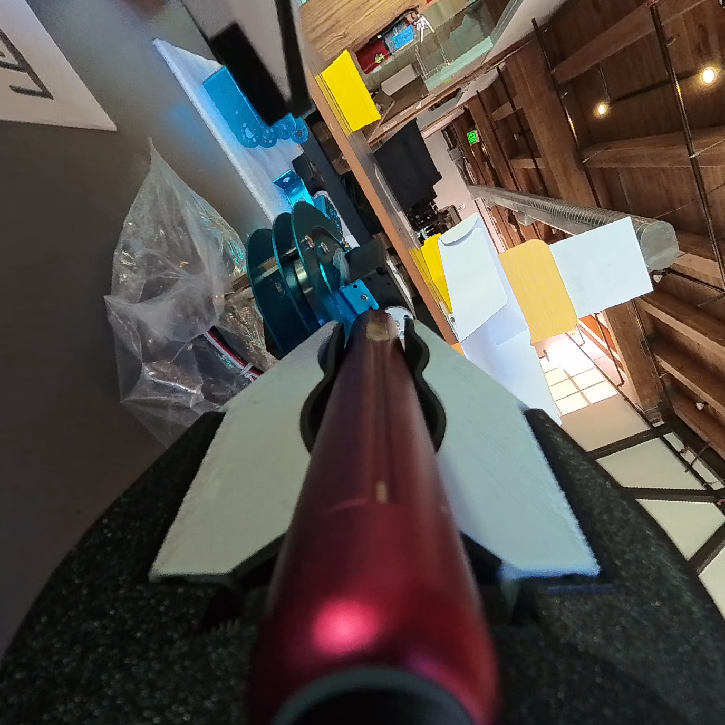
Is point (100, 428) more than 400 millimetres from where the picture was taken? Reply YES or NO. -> NO
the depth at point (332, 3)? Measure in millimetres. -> Looks like 2167 millimetres.
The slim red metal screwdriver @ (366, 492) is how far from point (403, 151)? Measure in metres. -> About 2.378 metres apart.
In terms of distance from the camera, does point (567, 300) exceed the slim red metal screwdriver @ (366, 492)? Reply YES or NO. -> YES
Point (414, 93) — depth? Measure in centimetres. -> It's about 436.3 centimetres away.
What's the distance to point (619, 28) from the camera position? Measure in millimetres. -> Somewhere near 4036 millimetres.
